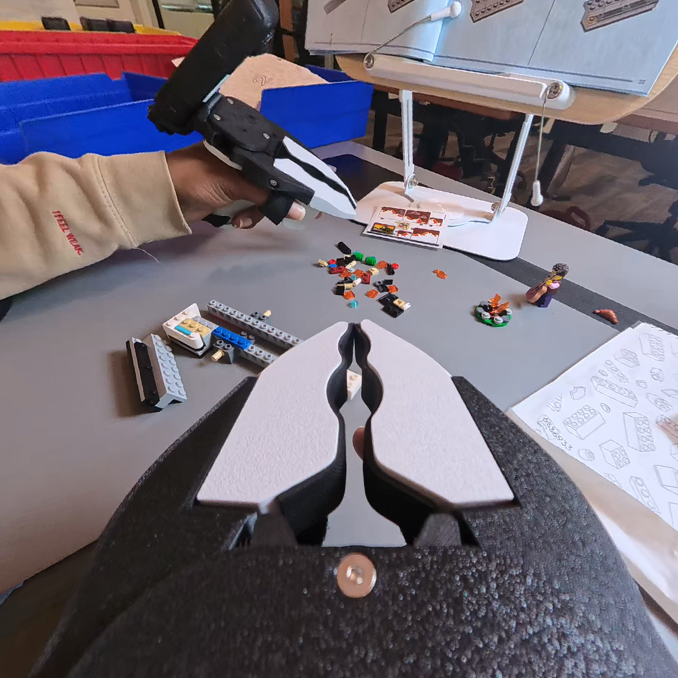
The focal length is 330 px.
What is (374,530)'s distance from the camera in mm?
174

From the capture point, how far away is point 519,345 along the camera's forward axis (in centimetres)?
27.6

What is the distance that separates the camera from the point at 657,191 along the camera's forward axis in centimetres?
267.5

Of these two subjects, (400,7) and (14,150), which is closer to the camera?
(400,7)

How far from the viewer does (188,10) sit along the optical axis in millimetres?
5071

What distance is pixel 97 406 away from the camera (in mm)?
230

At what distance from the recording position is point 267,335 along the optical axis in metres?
0.27

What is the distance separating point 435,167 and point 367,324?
99.24 inches

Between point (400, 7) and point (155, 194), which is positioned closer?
point (155, 194)

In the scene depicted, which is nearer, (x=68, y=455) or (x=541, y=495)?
(x=541, y=495)

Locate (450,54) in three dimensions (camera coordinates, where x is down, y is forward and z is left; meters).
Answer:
(-0.271, 0.315, -0.108)

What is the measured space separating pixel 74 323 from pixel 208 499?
11.76 inches

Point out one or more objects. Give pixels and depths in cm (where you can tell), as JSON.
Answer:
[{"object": "loose grey plate", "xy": [158, 371], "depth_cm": 23.3}, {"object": "partly built grey-beam chassis", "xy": [236, 333]}]

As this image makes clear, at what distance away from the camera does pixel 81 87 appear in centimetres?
54.3

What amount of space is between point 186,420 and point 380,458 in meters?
0.19

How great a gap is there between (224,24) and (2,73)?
24.76 inches

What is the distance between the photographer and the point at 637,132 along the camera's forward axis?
1.31 m

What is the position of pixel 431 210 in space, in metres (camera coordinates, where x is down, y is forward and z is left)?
(-0.172, 0.442, -0.127)
